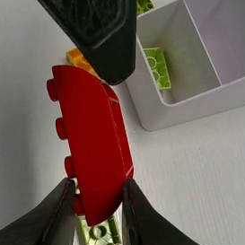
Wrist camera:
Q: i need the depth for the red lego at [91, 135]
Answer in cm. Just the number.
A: 13.4
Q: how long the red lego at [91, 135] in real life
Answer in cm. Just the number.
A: 5.8
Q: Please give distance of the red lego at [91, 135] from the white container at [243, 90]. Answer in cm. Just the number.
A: 24.7
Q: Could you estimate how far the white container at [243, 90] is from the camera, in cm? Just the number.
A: 33.6
